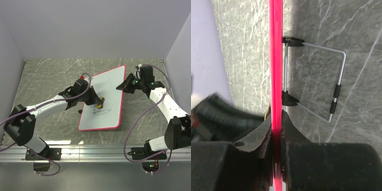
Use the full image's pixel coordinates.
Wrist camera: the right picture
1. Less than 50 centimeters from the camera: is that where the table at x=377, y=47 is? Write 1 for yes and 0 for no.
1
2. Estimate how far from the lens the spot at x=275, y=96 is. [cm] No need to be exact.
Around 9 centimeters
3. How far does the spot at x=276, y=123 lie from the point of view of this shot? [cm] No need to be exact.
Around 9 centimeters
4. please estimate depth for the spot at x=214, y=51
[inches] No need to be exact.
Around 29 inches
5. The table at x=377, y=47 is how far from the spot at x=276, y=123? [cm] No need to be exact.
Around 21 centimeters
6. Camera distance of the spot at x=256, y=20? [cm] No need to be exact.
Around 45 centimeters
